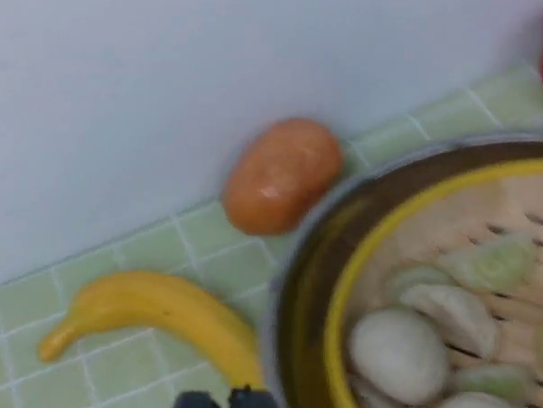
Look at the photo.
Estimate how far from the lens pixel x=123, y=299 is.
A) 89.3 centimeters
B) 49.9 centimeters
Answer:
B
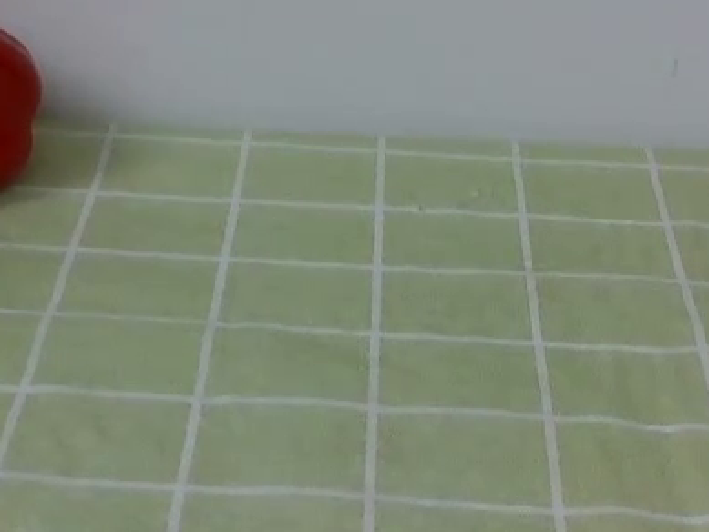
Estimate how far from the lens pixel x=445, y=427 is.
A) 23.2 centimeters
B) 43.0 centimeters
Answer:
B
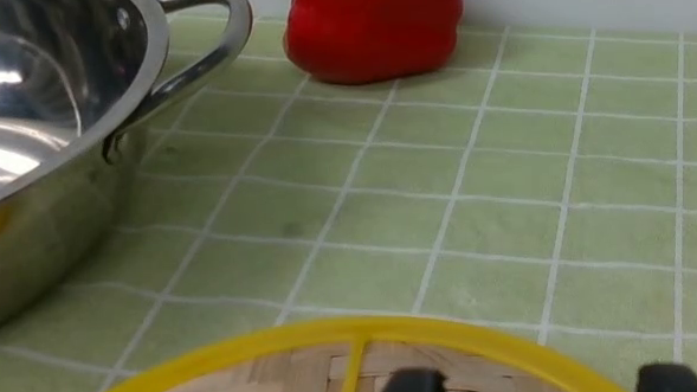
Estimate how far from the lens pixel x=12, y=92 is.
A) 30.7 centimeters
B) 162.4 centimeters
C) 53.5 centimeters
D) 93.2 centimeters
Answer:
C
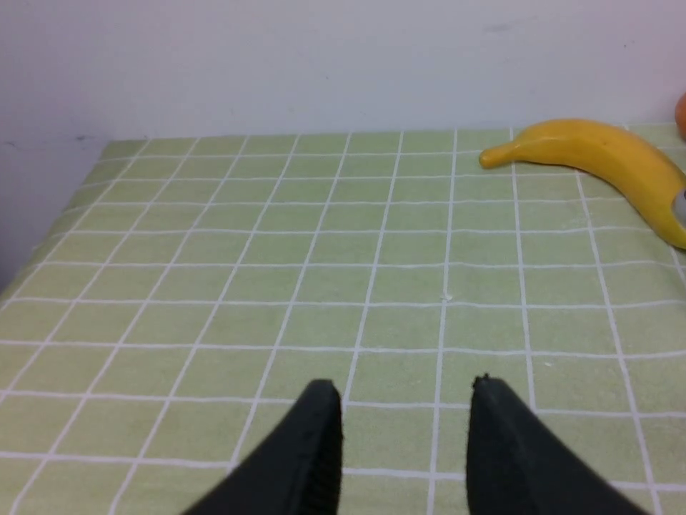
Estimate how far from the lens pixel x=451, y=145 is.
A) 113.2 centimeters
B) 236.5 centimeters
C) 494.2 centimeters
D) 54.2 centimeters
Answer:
D
